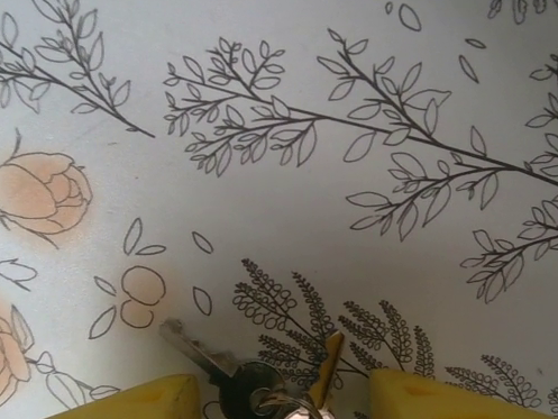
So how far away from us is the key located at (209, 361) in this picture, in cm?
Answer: about 8.8 cm
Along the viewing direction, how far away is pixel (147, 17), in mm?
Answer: about 76 mm
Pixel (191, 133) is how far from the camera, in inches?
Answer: about 3.2 in
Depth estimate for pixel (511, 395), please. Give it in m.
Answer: about 0.093 m
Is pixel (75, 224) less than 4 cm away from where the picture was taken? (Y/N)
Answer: N
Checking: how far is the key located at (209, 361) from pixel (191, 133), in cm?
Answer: about 4.5 cm
